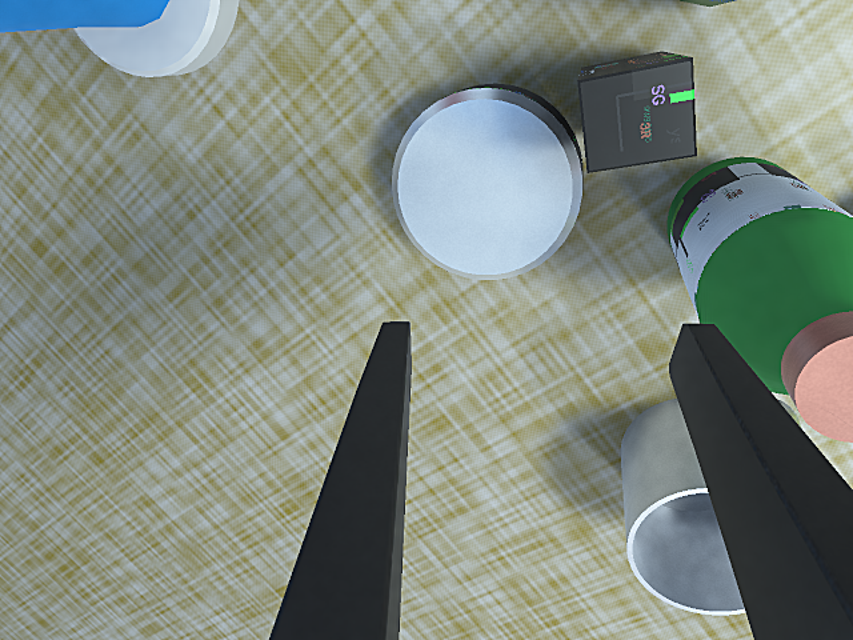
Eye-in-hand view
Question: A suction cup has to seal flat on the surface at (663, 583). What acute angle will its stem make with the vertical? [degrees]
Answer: 90°

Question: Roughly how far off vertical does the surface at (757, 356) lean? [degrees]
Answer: 27°

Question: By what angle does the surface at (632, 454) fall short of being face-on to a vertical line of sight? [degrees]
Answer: 90°

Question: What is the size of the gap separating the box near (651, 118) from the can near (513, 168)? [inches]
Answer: 0.2 inches

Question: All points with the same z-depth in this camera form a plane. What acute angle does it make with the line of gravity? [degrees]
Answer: 62°

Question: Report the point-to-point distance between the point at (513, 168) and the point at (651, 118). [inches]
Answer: 3.1 inches

